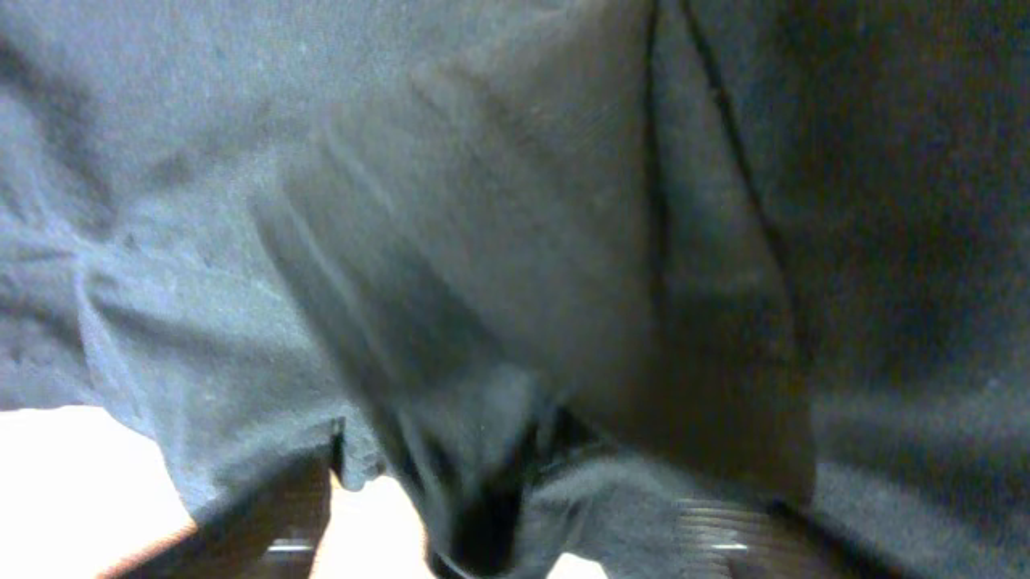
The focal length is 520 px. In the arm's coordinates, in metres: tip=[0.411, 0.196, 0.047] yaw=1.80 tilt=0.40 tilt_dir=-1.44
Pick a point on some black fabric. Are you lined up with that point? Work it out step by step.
Black fabric: pixel (646, 232)
Where the gripper would land: (580, 361)
Error right in the picture ≈ 0.014 m
Error up in the picture ≈ 0.037 m
Picture right, in the arm's axes = (cos(yaw), sin(yaw)) = (cos(1.80), sin(1.80)) = (-0.227, 0.974)
Picture up, in the arm's axes = (-sin(yaw), cos(yaw)) = (-0.974, -0.227)
Move = error right * picture right + error up * picture up = 0.014 * (-0.227, 0.974) + 0.037 * (-0.974, -0.227) = (-0.039, 0.005) m
Target = tip + move = (0.411, 0.196) + (-0.039, 0.005) = (0.372, 0.201) m
Distance to move = sqrt((-0.039)^2 + 0.005^2) = 0.039 m
Lined up (within 0.02 m)? 0.039 >= 0.02, so no
